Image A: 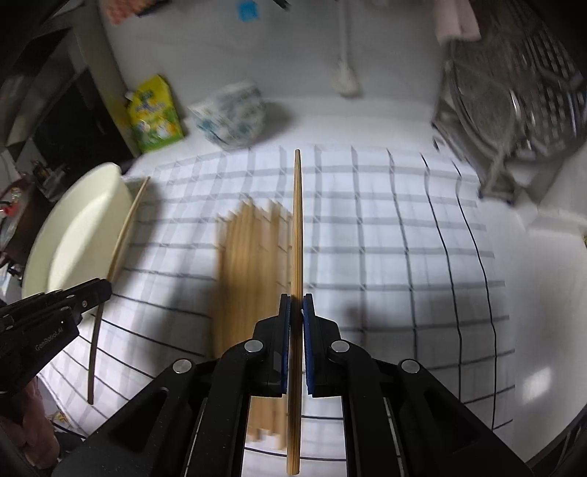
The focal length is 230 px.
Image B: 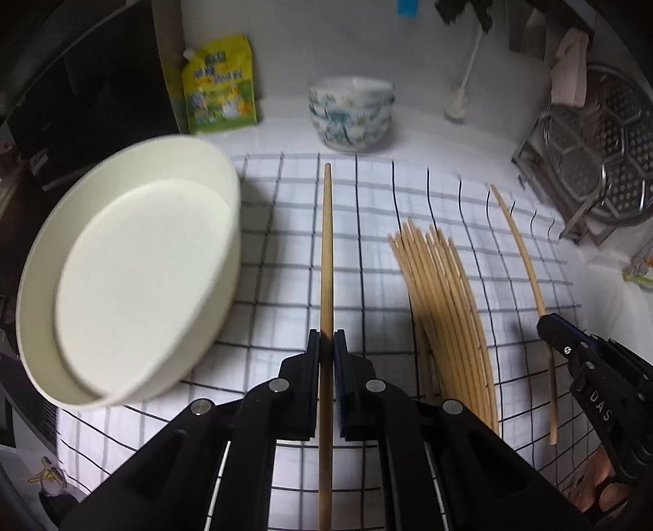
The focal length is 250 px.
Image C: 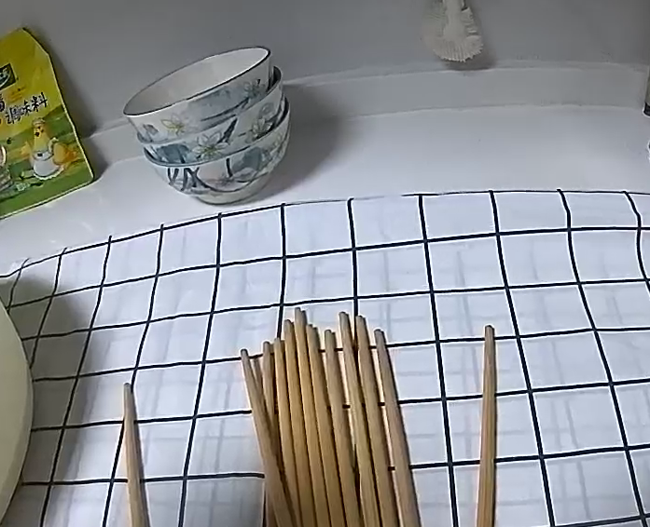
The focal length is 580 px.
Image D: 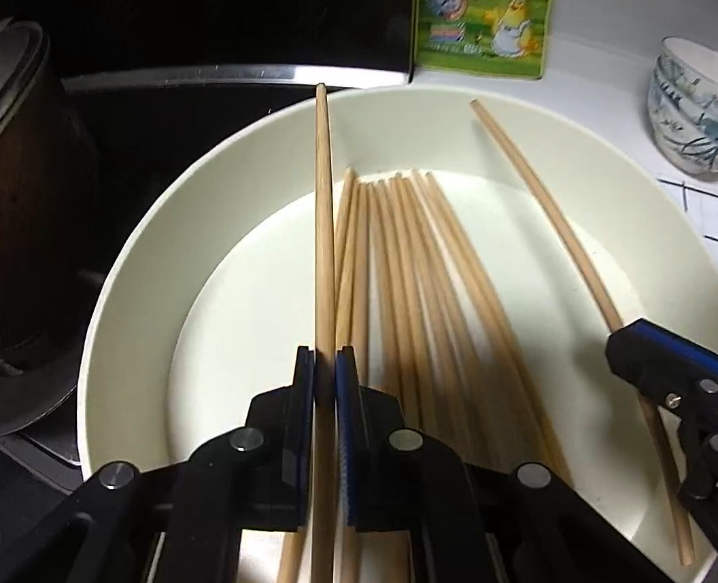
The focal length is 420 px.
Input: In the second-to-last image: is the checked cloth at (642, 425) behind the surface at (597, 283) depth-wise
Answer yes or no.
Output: No
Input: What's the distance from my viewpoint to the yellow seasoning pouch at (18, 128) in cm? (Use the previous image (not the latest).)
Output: 50.6 centimetres
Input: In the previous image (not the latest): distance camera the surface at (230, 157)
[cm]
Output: 40.7 centimetres
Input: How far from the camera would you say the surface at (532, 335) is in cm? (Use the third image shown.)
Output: 31.7 centimetres
